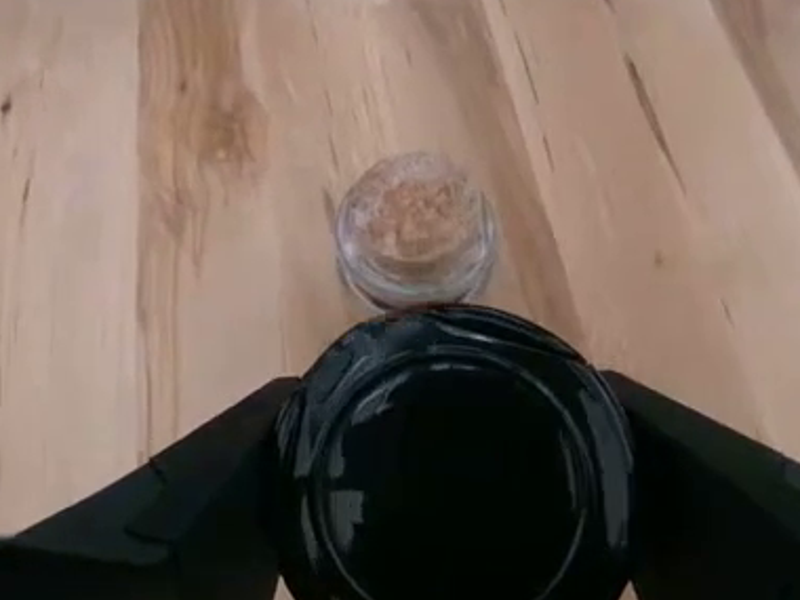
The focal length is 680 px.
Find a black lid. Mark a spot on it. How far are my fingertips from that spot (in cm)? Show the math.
Where the fingertips would meet: pixel (453, 405), depth: about 11.0 cm
Black lid: pixel (453, 500), depth: about 7.6 cm
Ahead = object depth - fingertip depth = 7.6 - 11.0 = -3.4 cm
Right of the fingertips: about -0.3 cm
Down from the fingertips: about 0.5 cm
Distance = sqrt(ahead^2 + right^2 + down^2) = sqrt((-3.4)^2 + (-0.3)^2 + 0.5^2) = 3.4 cm
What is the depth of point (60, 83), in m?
0.25
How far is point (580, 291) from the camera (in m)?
0.21
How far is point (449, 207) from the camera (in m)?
0.16
